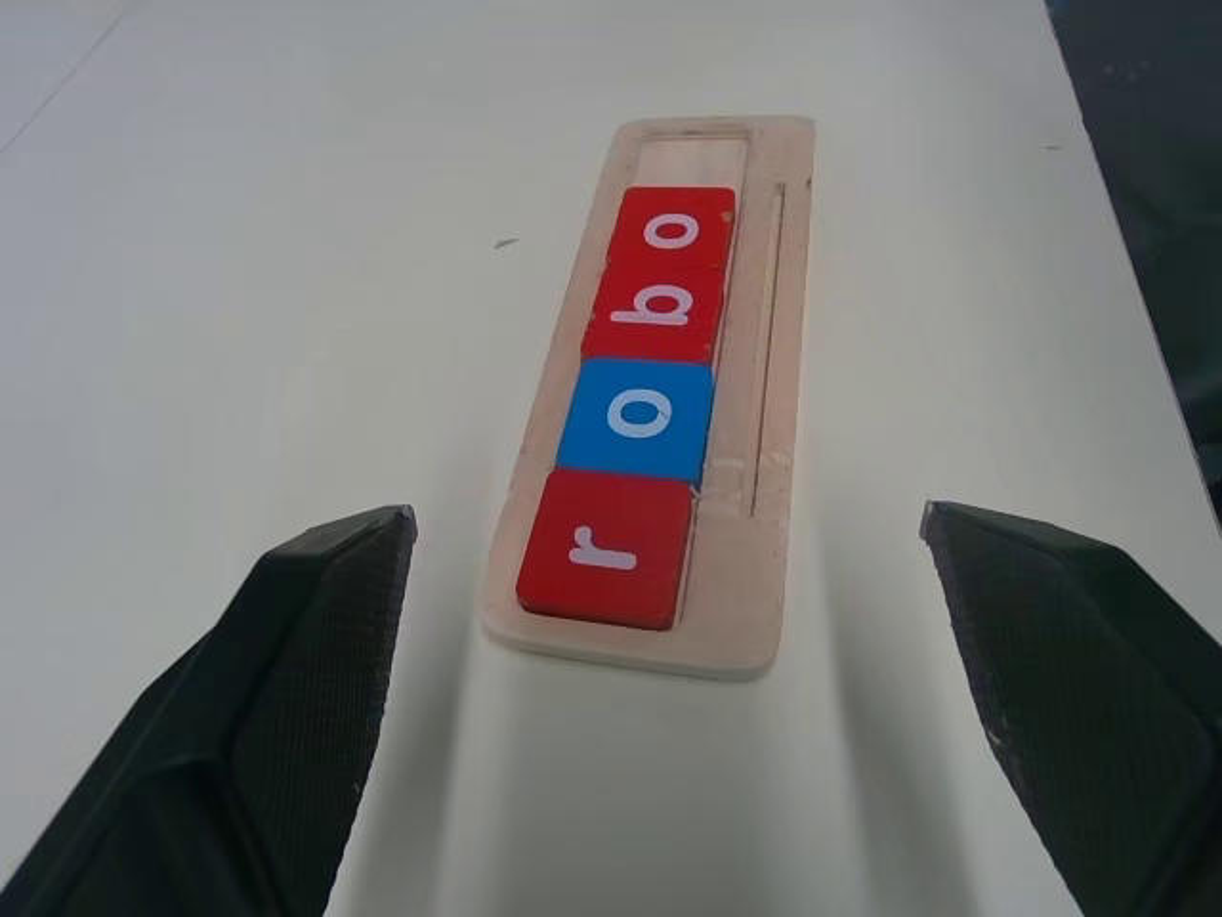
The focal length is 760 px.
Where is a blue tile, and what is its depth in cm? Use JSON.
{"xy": [638, 411], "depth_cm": 15.1}
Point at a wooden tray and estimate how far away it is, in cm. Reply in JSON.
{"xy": [760, 157], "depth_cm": 19.9}
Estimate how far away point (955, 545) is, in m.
0.09
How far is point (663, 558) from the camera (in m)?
0.13
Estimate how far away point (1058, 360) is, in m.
0.16
